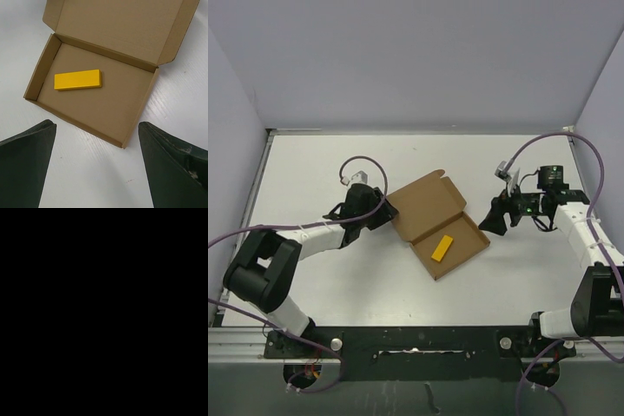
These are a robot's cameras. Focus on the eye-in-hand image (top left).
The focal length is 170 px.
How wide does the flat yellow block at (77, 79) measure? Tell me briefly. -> My estimate is 3.1 centimetres.
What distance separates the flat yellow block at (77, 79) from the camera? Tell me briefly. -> Depth: 30.1 centimetres.
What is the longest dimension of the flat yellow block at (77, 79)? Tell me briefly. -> Somewhere around 9.0 centimetres.
